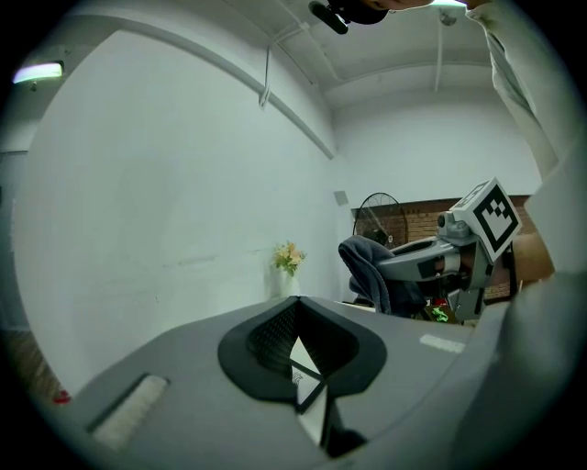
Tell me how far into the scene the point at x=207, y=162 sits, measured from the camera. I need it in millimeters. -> 494
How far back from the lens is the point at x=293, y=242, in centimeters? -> 95.5
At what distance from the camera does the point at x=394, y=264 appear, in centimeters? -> 14.1
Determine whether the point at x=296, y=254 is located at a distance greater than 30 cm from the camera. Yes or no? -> yes
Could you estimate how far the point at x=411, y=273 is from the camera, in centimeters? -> 12.7
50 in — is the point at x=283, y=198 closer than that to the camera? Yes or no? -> yes
